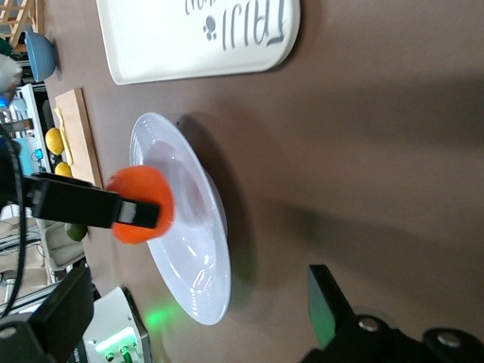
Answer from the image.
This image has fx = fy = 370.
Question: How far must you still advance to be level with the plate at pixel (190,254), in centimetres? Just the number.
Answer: 23.8

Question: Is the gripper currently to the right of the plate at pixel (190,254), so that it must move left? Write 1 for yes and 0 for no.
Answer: 1

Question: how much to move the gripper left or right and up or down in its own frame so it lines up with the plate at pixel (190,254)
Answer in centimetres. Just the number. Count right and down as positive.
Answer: [-2.6, 10.0]

